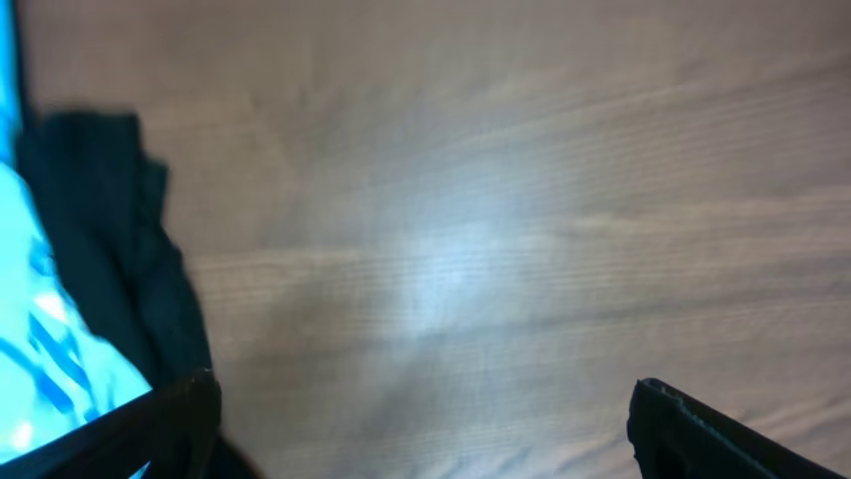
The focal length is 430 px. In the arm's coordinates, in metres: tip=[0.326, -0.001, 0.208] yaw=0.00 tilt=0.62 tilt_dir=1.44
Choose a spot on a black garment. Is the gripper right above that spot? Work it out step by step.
Black garment: pixel (93, 177)
Spot straight below the gripper: (395, 334)
Gap right in the picture ≈ -0.205 m
Gap up in the picture ≈ 0.103 m
Picture right, in the arm's axes = (cos(yaw), sin(yaw)) = (cos(0.00), sin(0.00)) = (1.000, 0.000)
Picture up, in the arm's axes = (-sin(yaw), cos(yaw)) = (0.000, 1.000)
Move = gap right × picture right + gap up × picture up = -0.205 × (1.000, 0.000) + 0.103 × (0.000, 1.000) = (-0.205, 0.103) m
Goal = tip + move = (0.326, -0.001) + (-0.205, 0.103) = (0.121, 0.102) m
Length of the move = √((-0.205)² + 0.103²) = 0.229 m
Lined up (within 0.02 m)? 0.229 ≥ 0.02, so no
